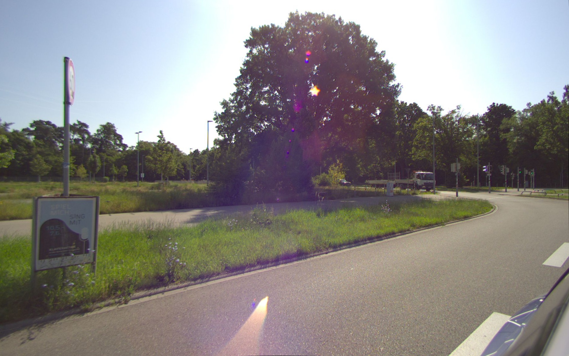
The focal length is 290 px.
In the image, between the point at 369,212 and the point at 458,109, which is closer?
the point at 369,212

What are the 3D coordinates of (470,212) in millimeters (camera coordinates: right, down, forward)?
(7951, 1527, 12338)

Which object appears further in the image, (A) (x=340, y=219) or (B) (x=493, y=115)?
(B) (x=493, y=115)

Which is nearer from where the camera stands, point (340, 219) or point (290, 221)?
point (290, 221)

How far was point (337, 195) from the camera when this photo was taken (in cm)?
2049

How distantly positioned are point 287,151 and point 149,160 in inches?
767

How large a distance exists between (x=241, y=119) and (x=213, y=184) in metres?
15.7

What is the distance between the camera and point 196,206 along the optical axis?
13.5 metres

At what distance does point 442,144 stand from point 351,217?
51282 mm

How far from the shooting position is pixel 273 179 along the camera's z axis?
1774cm

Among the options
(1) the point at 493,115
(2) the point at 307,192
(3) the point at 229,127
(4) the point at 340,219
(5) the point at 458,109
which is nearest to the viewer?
(4) the point at 340,219

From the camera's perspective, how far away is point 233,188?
15.4 meters

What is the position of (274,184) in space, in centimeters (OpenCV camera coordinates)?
(-35, 57, 1791)

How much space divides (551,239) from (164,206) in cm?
1275

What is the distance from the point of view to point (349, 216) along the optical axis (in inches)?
394

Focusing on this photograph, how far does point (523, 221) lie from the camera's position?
10723 millimetres

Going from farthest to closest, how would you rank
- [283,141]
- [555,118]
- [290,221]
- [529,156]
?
1. [529,156]
2. [555,118]
3. [283,141]
4. [290,221]

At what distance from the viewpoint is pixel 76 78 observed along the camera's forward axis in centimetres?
420

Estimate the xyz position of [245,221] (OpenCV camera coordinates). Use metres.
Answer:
(-0.94, 1.19, 7.83)

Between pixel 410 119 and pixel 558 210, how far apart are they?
204 feet

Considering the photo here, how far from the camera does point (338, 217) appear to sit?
9621 millimetres

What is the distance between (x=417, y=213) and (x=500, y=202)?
12875 millimetres

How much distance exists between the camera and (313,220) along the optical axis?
899 centimetres
